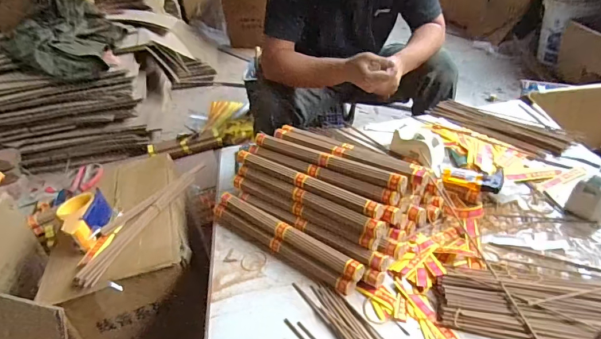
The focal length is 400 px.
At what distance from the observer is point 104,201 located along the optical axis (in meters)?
0.859

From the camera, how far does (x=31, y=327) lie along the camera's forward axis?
74.9 cm

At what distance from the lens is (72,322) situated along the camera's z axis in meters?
0.741

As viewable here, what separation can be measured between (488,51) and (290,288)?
7.536 feet

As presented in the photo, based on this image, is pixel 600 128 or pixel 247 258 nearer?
pixel 247 258

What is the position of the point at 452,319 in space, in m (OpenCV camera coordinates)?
(0.207, 0.204, 0.529)

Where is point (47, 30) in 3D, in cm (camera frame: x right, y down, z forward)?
(-104.4, -57.0, 169.6)

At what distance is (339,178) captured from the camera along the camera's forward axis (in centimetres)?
67.4

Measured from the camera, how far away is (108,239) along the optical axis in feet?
2.599

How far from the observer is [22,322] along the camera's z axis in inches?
28.97

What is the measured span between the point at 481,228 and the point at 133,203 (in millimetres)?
732

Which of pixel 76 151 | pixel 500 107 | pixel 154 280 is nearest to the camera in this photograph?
pixel 154 280

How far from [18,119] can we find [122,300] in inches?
50.66

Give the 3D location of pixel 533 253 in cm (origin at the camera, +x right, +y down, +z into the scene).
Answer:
(37.1, 13.4, 61.8)

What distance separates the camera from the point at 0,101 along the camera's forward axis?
1.661m

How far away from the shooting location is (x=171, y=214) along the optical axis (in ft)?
2.826

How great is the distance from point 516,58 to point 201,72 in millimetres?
1869

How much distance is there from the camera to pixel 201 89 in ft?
7.830

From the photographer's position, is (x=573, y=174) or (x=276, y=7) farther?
(x=276, y=7)

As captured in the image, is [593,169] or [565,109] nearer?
[593,169]

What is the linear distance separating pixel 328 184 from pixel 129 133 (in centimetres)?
143.4

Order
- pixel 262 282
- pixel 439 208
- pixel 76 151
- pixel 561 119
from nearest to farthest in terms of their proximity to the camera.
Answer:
pixel 262 282, pixel 439 208, pixel 561 119, pixel 76 151

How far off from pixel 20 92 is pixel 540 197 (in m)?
1.874
